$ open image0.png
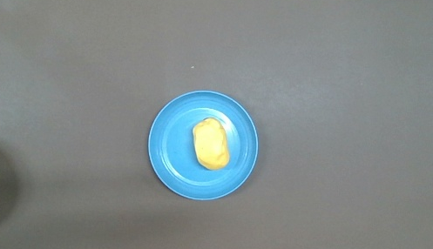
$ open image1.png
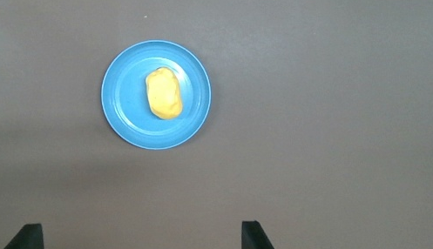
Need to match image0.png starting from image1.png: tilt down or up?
up

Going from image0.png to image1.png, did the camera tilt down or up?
down

